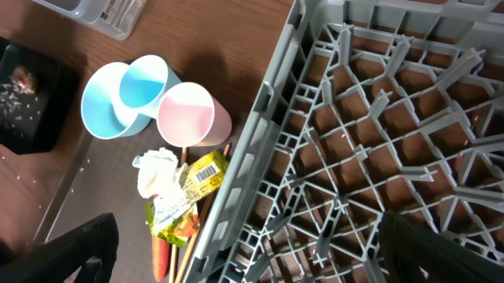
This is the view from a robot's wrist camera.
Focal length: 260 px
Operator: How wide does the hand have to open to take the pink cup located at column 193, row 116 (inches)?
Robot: 3.3
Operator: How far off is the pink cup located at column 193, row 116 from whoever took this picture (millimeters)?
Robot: 333
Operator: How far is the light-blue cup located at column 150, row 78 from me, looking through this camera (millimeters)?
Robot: 349
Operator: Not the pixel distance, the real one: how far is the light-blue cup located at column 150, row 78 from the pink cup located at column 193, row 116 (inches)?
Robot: 3.3
